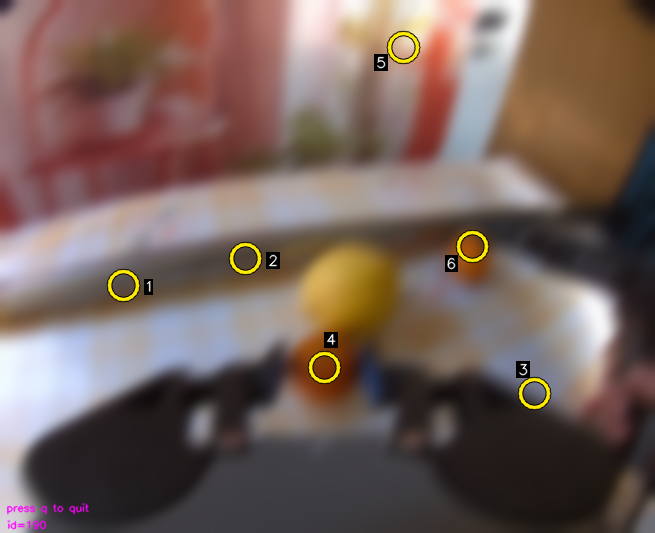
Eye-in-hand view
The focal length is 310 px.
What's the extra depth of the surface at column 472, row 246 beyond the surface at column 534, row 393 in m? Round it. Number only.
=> 0.05
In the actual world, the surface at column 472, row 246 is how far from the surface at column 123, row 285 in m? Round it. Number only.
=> 0.26
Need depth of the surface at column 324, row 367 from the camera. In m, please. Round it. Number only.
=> 0.15
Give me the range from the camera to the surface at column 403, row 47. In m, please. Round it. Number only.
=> 0.47
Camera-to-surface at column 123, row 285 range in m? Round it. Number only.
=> 0.18
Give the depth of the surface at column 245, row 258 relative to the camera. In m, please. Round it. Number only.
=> 0.20
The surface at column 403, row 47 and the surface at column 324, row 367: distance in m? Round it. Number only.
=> 0.61
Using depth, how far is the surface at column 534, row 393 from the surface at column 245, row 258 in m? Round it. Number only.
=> 0.23
